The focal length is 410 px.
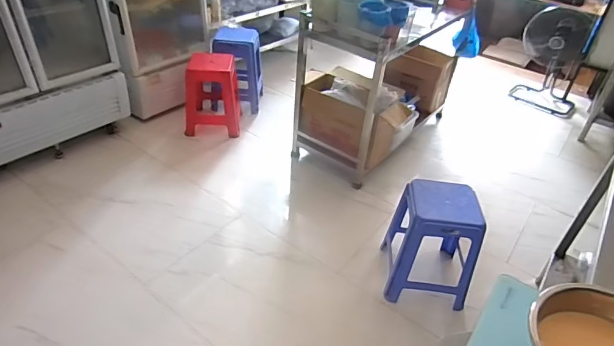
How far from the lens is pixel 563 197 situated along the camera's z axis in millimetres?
2058

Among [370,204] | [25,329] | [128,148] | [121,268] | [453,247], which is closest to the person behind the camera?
[25,329]

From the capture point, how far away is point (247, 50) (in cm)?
263.7

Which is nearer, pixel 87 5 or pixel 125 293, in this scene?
pixel 125 293

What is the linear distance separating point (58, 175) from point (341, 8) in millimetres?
1650

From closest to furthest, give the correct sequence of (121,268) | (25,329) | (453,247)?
1. (25,329)
2. (121,268)
3. (453,247)

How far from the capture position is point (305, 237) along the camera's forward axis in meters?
2.147

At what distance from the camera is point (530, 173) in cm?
227.6

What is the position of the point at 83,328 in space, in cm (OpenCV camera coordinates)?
(-79.5, 55.2, 147.4)

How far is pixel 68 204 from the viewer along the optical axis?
1983mm

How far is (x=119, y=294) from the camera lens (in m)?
1.568

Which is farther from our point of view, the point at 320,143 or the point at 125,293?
the point at 320,143

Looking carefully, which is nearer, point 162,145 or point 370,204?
point 370,204

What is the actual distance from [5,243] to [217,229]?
2.897ft

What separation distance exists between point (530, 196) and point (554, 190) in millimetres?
114

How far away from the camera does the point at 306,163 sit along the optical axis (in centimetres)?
238.6

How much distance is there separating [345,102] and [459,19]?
3.010 feet

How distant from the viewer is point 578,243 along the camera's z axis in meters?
1.594

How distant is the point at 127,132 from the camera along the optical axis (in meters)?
2.507

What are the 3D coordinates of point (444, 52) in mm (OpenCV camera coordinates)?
(876, -764, 2627)

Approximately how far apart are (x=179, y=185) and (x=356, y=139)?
950 millimetres

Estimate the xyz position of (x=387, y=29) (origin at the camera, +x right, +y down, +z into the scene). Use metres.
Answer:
(0.366, -0.650, 1.875)

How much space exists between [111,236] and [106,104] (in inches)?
36.31
